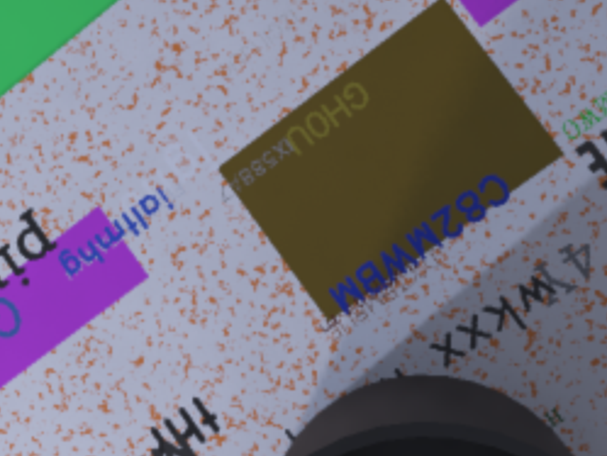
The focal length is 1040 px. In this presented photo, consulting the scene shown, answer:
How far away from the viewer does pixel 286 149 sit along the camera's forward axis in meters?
0.289

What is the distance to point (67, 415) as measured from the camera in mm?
294

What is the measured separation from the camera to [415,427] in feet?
0.677

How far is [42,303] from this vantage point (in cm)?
29.5

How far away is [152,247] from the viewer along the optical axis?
0.958 feet

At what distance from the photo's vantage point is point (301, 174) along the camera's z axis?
0.288m

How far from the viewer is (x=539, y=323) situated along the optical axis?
0.281 m
